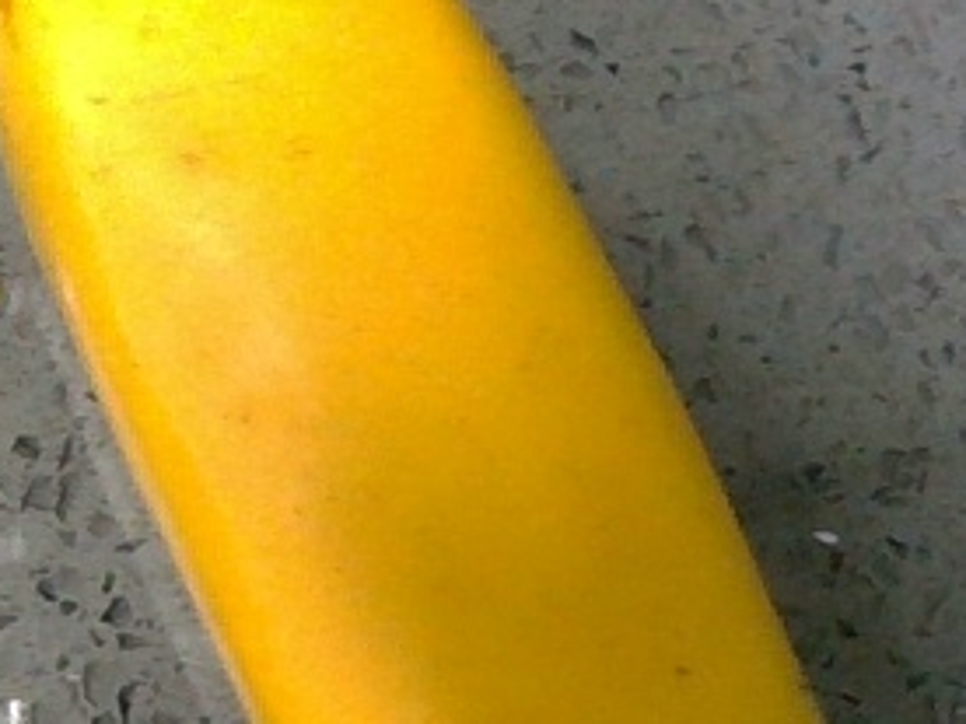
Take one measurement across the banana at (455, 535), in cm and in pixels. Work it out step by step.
Actual size ≈ 3.2 cm
Edges: (209, 624), (703, 447)
Apparent size = √((703 − 209)² + (624 − 447)²) = 525 px
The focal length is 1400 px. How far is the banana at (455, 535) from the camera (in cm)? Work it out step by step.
Distance from the camera = focal length × actual size ÷ apparent size = 1400 × 3.2 ÷ 525 = 8.5 cm
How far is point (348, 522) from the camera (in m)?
0.079
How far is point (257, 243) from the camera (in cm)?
8.0
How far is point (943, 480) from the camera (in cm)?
12.5
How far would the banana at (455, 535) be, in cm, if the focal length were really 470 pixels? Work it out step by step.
Distance from the camera = focal length × actual size ÷ apparent size = 470 × 3.2 ÷ 525 = 2.9 cm
